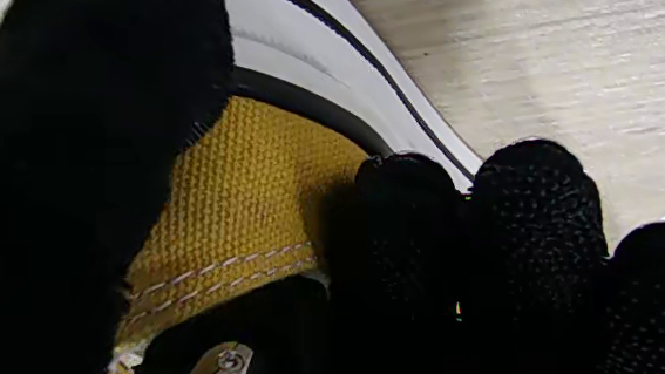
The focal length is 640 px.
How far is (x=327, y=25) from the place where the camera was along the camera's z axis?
11.5 cm

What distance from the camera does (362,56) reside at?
0.396 ft

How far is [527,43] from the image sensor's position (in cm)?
12.7

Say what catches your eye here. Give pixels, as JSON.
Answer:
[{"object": "yellow canvas", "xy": [251, 187]}]

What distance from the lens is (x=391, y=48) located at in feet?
0.421

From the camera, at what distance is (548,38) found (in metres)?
0.126

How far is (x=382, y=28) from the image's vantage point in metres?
0.124

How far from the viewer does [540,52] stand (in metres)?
0.130

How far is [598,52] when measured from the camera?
0.129 metres
